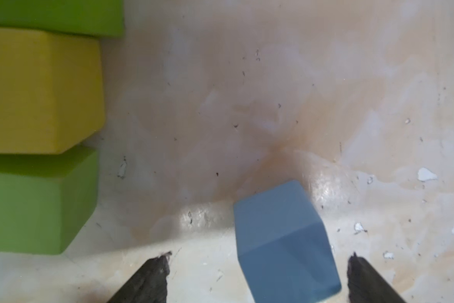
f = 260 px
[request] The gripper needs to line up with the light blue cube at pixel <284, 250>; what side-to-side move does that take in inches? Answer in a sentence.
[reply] I'd say 0.4in right.
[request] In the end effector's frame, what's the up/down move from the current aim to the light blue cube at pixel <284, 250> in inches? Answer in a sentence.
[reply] It's 0.7in up.
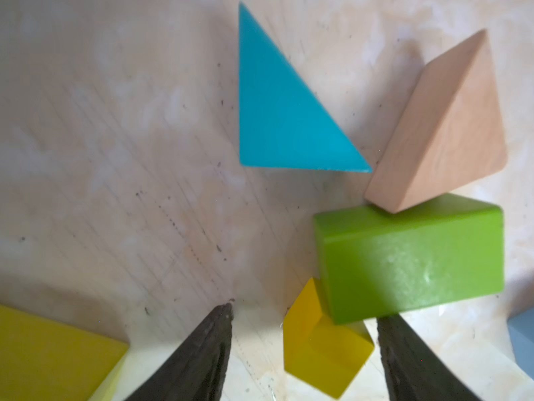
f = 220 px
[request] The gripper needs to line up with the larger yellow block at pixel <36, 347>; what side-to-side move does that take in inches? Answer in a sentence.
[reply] I'd say 3.9in left.
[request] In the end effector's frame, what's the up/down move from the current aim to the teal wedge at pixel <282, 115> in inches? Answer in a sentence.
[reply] It's 3.1in up.
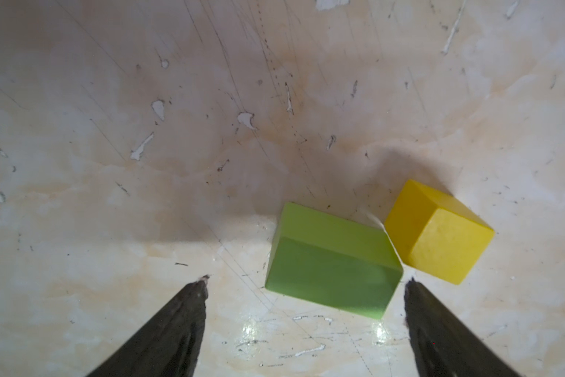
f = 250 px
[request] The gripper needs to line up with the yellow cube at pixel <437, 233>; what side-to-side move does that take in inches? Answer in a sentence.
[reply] I'd say 2.0in right.
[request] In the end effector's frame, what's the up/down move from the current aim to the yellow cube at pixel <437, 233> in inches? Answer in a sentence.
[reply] It's 1.0in up.
